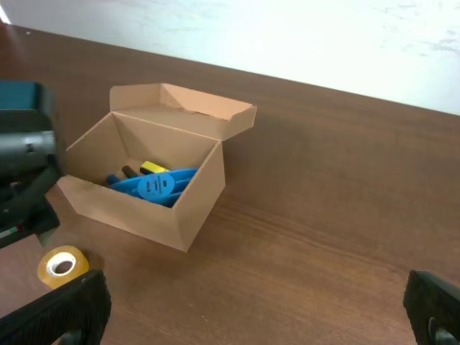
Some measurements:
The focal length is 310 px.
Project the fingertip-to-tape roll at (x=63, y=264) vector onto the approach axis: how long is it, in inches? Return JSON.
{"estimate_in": 10.0}
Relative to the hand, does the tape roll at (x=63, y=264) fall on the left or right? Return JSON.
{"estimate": "left"}
